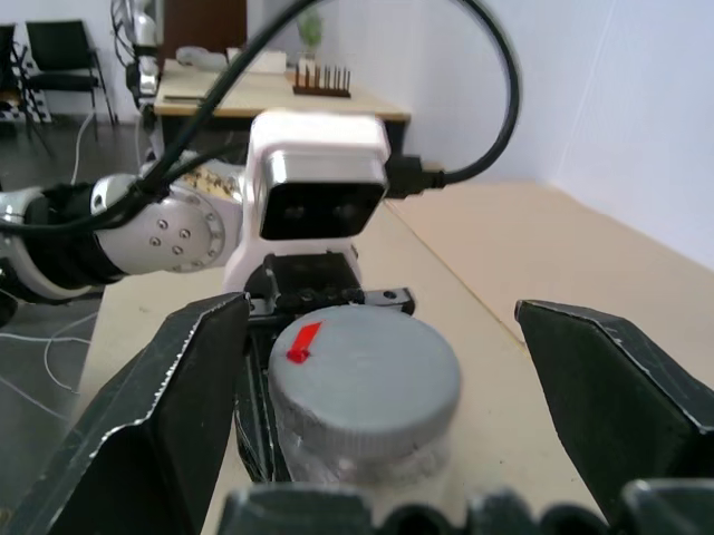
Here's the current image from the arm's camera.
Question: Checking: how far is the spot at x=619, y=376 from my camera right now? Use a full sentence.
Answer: From the lens, the spot at x=619, y=376 is about 68 mm away.

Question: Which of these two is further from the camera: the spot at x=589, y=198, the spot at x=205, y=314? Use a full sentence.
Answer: As for the spot at x=589, y=198 and the spot at x=205, y=314, the farther away is the spot at x=589, y=198.

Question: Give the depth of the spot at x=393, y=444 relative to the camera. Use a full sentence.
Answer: From where the picture was taken, the spot at x=393, y=444 is about 98 mm away.

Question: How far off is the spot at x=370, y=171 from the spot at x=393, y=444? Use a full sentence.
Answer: Taking depth into account, the spot at x=393, y=444 and the spot at x=370, y=171 are 89 mm apart.

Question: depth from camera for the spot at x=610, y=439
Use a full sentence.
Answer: The spot at x=610, y=439 lies at roughly 71 mm from the camera.

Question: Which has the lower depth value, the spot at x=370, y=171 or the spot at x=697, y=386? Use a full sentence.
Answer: Of the spot at x=370, y=171 and the spot at x=697, y=386, the camera is closer to the spot at x=697, y=386.

